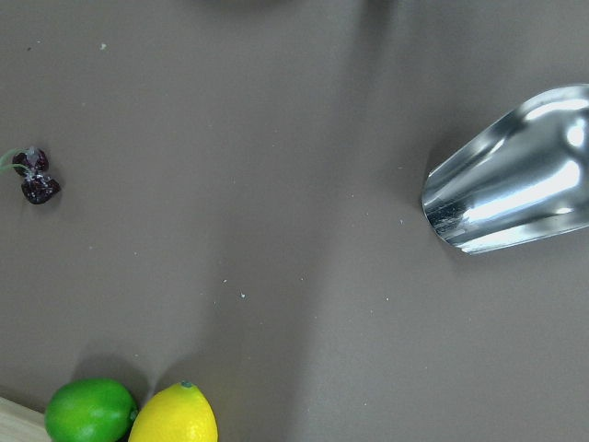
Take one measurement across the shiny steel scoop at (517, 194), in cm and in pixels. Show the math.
Actual span ≈ 9.3 cm
Opposite edges: (499, 119), (528, 240)
Span in pixels = √((528 - 499)² + (240 - 119)²) = 124 px
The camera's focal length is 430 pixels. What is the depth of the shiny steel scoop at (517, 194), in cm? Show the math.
Depth = focal length · actual span / span in pixels = 430 · 9.3 / 124 = 32.3 cm
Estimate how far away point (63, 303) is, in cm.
37.6
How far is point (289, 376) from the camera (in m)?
0.352
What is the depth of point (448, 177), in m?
0.326
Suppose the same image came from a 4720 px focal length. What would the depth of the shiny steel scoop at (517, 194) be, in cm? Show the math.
Depth = focal length · actual span / span in pixels = 4720 · 9.3 / 124 = 354.0 cm
